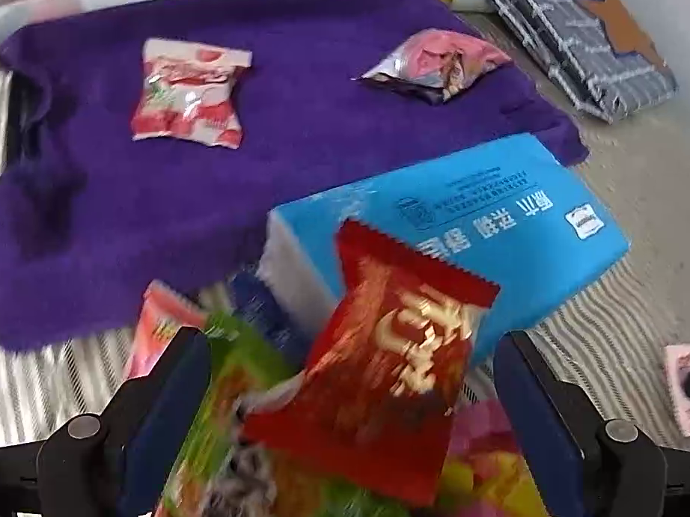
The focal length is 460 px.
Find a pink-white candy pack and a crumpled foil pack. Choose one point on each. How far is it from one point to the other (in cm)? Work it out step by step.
Pink-white candy pack: at (188, 96), depth: about 24.2 cm
Crumpled foil pack: at (438, 66), depth: about 28.1 cm
Offset across the image: about 14.9 cm
Depth offset = 28.1 - 24.2 = 3.9 cm
Total distance = sqrt(offset across the image^2 + depth offset^2) = sqrt(14.9^2 + 3.9^2) = 15.4 cm
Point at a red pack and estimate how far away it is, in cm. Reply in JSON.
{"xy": [389, 365], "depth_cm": 11.4}
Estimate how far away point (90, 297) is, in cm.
15.9
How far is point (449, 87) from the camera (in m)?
0.303
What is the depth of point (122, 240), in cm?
16.5
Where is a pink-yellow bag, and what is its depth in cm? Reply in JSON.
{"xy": [486, 515], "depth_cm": 10.6}
